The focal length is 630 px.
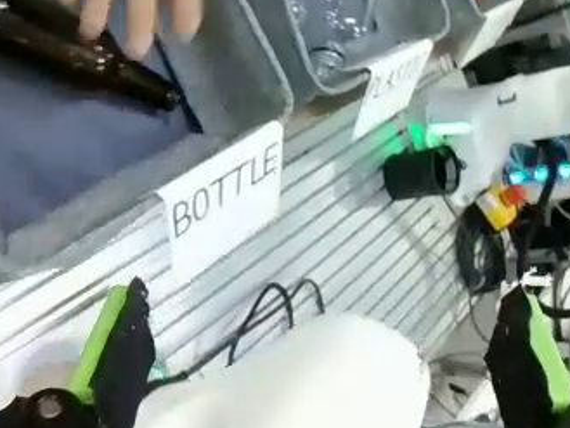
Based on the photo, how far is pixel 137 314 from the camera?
0.458 feet

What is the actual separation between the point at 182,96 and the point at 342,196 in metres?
0.408

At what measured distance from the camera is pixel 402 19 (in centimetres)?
78.3

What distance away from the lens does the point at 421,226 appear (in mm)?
1071

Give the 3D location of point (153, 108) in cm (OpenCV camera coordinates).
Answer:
(-11.9, -9.4, 55.2)

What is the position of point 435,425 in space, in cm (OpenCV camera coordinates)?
(22.3, 31.7, 88.5)

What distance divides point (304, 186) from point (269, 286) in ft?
0.510

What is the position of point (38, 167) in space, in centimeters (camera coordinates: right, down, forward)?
(-19.9, -3.5, 48.1)

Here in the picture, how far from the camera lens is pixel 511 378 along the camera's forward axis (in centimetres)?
12.3

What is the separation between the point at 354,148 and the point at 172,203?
56.5cm

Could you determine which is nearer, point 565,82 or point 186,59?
point 186,59

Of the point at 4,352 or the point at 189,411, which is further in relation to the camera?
the point at 4,352

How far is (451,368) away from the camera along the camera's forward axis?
1.067m

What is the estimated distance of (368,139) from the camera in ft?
3.239

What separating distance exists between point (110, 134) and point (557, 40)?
183.0 centimetres

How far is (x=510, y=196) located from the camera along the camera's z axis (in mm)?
1135

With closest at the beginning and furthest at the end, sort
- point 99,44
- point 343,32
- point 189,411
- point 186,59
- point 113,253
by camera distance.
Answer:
point 189,411 → point 99,44 → point 186,59 → point 113,253 → point 343,32

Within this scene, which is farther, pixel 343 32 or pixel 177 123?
pixel 343 32

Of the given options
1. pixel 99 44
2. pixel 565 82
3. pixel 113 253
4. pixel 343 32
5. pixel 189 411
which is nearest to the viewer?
pixel 189 411

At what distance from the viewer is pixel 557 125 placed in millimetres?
952

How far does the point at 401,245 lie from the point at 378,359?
658 millimetres

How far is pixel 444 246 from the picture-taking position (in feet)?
3.650

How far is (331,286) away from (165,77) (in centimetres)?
44.8
